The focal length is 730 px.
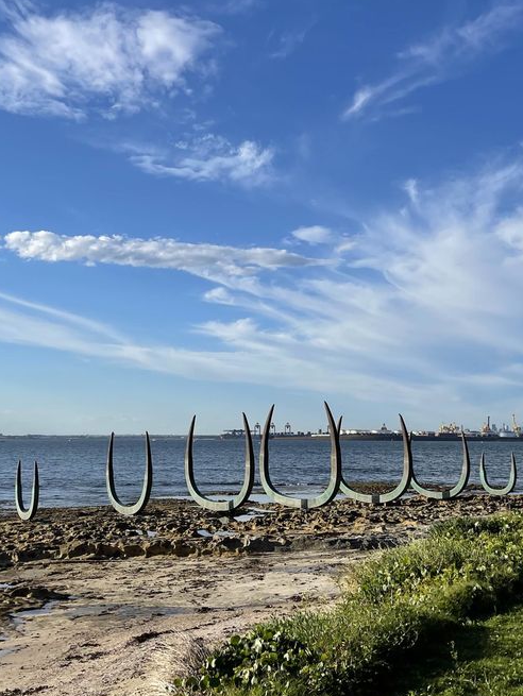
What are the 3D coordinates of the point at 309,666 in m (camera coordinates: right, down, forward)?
(0.39, 2.56, 5.82)

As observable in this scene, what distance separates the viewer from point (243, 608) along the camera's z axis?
10.7 meters

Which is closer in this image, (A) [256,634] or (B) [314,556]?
(A) [256,634]

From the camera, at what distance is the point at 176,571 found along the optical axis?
14506mm

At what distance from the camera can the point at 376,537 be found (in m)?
18.5

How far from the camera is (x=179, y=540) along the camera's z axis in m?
18.5

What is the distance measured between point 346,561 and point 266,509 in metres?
14.8

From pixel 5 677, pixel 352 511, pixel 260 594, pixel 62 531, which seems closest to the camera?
pixel 5 677

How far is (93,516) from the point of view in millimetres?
26671

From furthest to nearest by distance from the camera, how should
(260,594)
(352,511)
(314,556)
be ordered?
1. (352,511)
2. (314,556)
3. (260,594)

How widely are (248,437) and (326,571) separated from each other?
9.27m

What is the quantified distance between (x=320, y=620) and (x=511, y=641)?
1.79 metres

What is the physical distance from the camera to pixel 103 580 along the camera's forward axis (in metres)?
13.7

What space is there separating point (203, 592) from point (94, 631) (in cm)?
265

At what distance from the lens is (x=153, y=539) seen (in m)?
20.0

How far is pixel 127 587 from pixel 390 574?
5551 mm

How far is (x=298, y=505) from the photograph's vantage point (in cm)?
2233

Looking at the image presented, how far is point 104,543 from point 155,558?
216 cm

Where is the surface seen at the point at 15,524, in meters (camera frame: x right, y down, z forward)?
(-8.43, 6.07, 24.77)

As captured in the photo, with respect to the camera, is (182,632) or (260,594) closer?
(182,632)

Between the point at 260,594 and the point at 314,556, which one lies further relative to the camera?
the point at 314,556

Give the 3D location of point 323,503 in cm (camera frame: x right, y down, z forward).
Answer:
(192, 481, 2243)

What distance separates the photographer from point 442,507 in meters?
28.3
